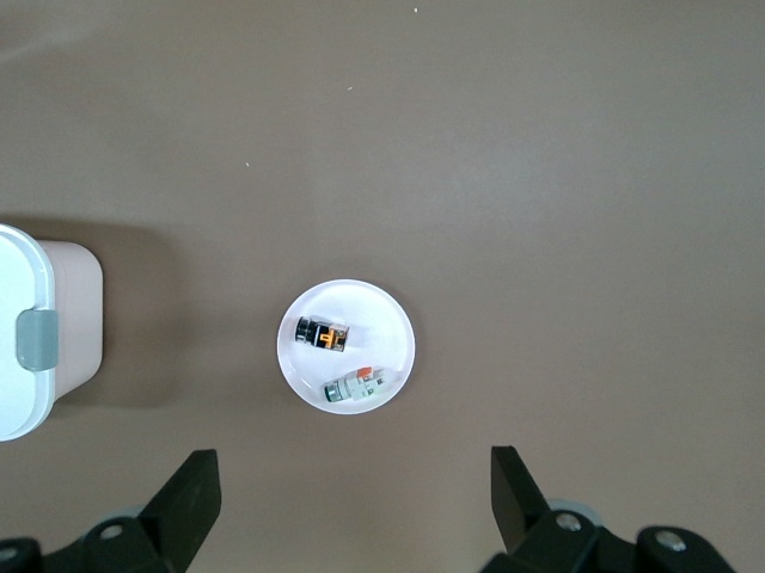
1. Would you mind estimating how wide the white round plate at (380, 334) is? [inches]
7.3 in
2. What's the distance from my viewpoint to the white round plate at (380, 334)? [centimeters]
63.4 cm
